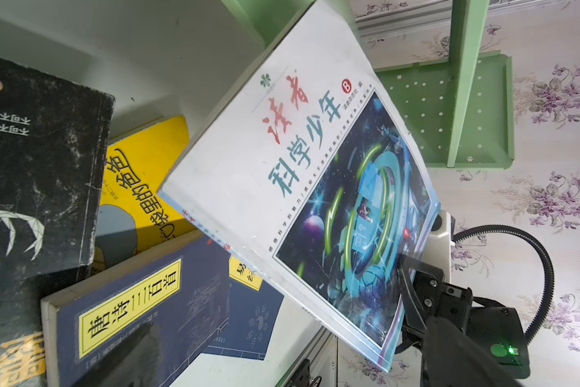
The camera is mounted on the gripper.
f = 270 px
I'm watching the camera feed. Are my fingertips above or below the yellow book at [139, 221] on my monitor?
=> Below.
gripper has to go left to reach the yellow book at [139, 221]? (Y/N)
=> Y.
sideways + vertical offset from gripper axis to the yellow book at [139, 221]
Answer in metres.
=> Left by 0.140 m, down by 0.054 m.
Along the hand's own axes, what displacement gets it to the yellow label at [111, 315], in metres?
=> Left by 0.135 m, down by 0.086 m, forward by 0.075 m.
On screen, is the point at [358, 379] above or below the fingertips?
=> Below.
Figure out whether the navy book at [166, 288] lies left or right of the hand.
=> Left.
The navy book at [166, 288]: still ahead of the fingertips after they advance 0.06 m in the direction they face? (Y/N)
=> Y.
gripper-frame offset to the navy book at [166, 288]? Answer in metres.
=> Left by 0.117 m, down by 0.107 m, forward by 0.118 m.
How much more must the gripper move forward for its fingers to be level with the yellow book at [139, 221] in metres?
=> 0.140 m.
